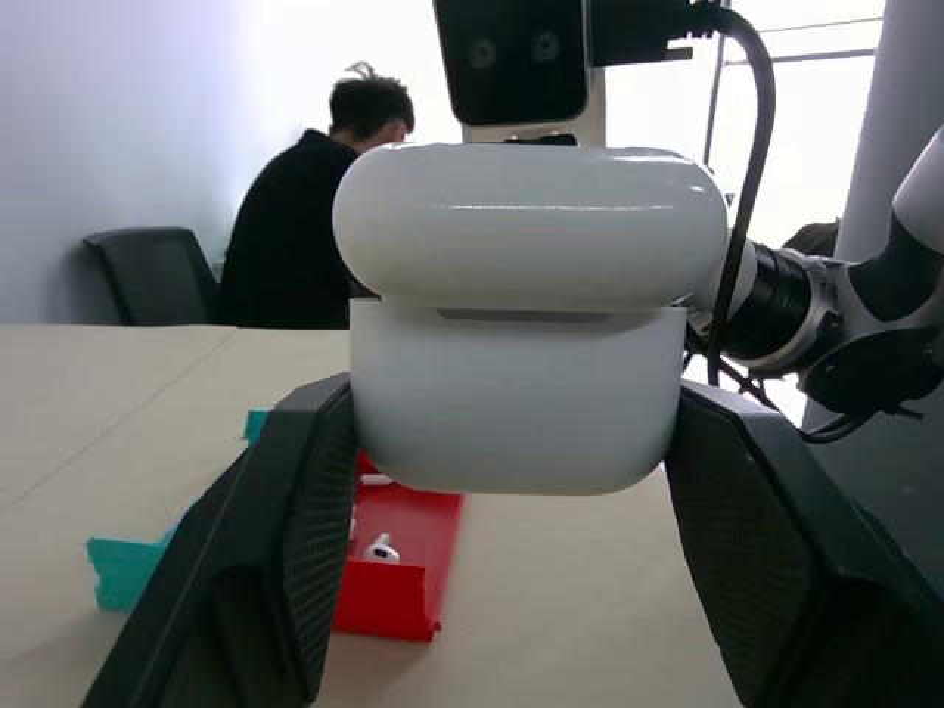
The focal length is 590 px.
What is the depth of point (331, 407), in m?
0.083
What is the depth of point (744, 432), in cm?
7.3
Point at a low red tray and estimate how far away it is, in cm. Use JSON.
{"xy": [398, 567], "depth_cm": 23.5}
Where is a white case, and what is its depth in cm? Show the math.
Position in the image: (524, 376)
Edge pixels: (524, 493), (532, 145)
Size in pixels = sqrt((532 - 524)^2 + (493 - 145)^2) = 348 px
Real size: about 5.0 cm
Depth = focal length * real size / size in pixels = 590 * 5.0 / 348 = 8.5 cm
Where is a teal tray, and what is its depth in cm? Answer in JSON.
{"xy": [126, 567], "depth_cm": 26.1}
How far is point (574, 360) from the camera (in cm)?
8.3
